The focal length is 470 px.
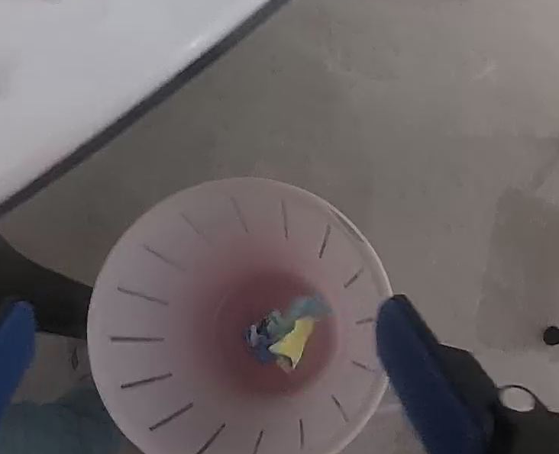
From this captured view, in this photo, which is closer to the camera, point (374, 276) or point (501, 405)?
point (501, 405)

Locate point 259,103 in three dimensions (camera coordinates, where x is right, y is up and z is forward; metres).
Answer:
(-0.040, 0.263, 0.982)

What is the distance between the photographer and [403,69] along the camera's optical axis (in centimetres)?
97.1

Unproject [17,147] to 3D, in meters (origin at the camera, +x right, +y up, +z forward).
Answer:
(-0.105, 0.031, 0.167)

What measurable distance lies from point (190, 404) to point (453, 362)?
0.416m

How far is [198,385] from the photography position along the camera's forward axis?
0.501m

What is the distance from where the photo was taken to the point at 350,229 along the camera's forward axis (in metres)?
0.369

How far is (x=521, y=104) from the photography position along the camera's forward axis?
930 mm

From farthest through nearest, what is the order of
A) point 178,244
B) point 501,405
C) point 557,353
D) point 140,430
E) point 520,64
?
point 520,64
point 557,353
point 178,244
point 140,430
point 501,405

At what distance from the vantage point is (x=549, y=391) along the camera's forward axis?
0.802m

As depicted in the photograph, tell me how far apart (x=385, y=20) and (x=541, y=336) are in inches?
30.14

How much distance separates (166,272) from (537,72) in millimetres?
953

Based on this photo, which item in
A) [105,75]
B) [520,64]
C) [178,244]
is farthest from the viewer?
[520,64]

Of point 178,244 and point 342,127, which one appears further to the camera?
point 342,127

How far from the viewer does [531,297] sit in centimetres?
84.7

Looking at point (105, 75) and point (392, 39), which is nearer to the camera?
point (105, 75)

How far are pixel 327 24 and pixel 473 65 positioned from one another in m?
0.352

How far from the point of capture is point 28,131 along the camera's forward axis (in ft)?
0.551

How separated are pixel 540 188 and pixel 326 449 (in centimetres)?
78.9

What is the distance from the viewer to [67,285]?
17.24 inches

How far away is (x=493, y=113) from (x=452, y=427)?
0.995 meters

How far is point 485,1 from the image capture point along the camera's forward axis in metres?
0.990

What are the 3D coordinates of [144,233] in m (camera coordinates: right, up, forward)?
(-0.117, -0.006, 0.401)
